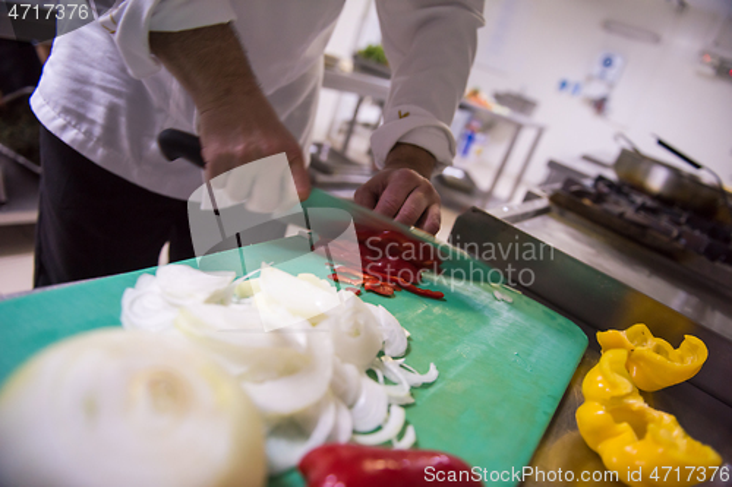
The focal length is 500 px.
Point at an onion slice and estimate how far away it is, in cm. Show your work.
Pixel: (387, 429)
Edge pixels: (359, 443), (406, 413)
Apparent size = √((406 − 359)² + (443 − 413)²) = 56 px
True size ≈ 3.2 cm
Distance from the camera = focal length × true size / apparent size = 500 × 3.2 / 56 = 28.6 cm
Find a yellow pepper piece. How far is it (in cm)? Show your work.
Pixel: (656, 357)
Edge pixels: (598, 341), (700, 367)
Apparent size = √((700 − 598)² + (367 − 341)²) = 105 px
True size ≈ 8.0 cm
Distance from the camera = focal length × true size / apparent size = 500 × 8.0 / 105 = 38.1 cm
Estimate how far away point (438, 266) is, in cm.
50.5
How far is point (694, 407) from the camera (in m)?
0.417
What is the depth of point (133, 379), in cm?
21.2
